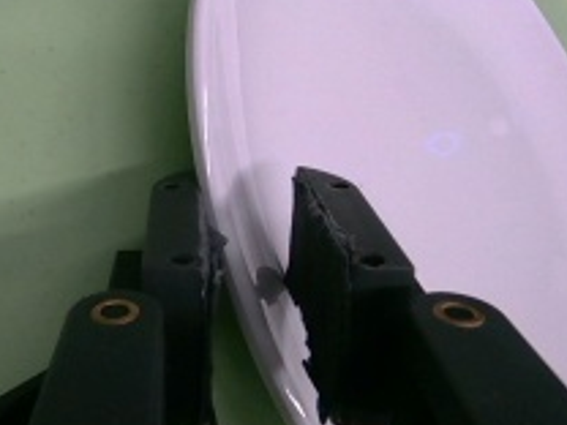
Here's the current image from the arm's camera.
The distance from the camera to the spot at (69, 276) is 10.9 centimetres.
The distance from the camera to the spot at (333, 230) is 8.8 centimetres.
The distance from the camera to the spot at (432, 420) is 6.9 centimetres.
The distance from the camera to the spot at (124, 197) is 12.2 centimetres.
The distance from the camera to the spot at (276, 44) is 16.6 centimetres.
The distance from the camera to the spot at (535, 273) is 22.1 centimetres.
